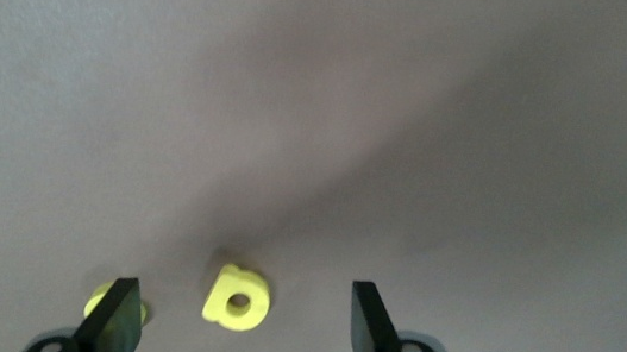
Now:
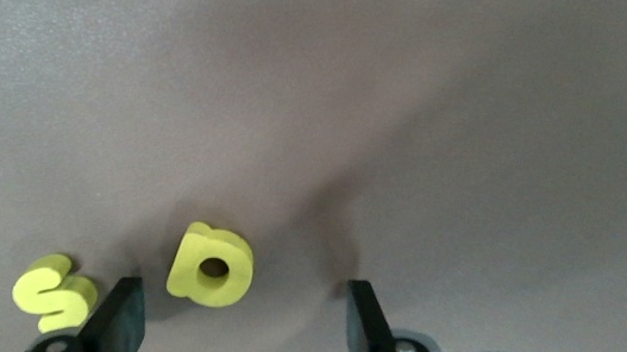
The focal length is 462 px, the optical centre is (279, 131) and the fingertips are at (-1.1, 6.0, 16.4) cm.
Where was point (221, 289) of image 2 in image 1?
[245, 316]
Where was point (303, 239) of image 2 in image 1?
[314, 267]
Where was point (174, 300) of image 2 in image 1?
[207, 324]
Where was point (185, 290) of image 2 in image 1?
[216, 316]
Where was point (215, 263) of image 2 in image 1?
[241, 297]
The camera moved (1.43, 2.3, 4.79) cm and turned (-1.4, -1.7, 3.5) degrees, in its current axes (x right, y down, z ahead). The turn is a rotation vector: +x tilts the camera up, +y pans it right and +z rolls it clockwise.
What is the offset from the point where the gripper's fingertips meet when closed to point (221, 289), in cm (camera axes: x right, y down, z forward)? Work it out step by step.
Same point in image 1: (245, 316)
Lens distortion: small
Without the rotation = (245, 316) rotated by (1.4, 1.7, -3.5) degrees = (270, 304)
Disparity in x = 270 - 221 = 49 px
Pixels from centre = 270 - 279 = -9 px
Depth = (focal length * move right - pixels from centre * move ahead) / disparity = (462 * 1.43 - (-9) * 4.79) / 49 = (660.66 - (-43.11)) / 49 = 703.77 / 49 = 14.4 cm
Right of the camera = (x - centre x) * depth / focal length = (221 - 279) * 14.4 / 462 = -1.8 cm
Down from the camera = (y - centre y) * depth / focal length = (289 - 131) * 14.4 / 462 = 4.9 cm
Offset = (right, down, depth) - fingertips = (-1.8, 4.9, 14.4) - (-1.1, 6.0, 16.4) = (-0.7, -1.1, -2.0) cm
Would closing now pinch that exact spot? maybe
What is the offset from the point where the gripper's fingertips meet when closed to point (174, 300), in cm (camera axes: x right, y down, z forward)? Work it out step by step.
Same point in image 1: (207, 324)
Lens distortion: small
Without the rotation = (207, 324) rotated by (1.4, 1.7, -3.5) degrees = (233, 314)
Disparity in x = 233 - 174 = 59 px
Pixels from centre = 233 - 279 = -46 px
Depth = (focal length * move right - pixels from centre * move ahead) / disparity = (462 * 1.43 - (-46) * 4.79) / 59 = (660.66 - (-220.34)) / 59 = 881 / 59 = 14.9 cm
Right of the camera = (x - centre x) * depth / focal length = (174 - 279) * 14.9 / 462 = -3.4 cm
Down from the camera = (y - centre y) * depth / focal length = (300 - 131) * 14.9 / 462 = 5.5 cm
Offset = (right, down, depth) - fingertips = (-3.4, 5.5, 14.9) - (-1.1, 6.0, 16.4) = (-2.3, -0.5, -1.5) cm
Would closing now pinch that exact spot? maybe
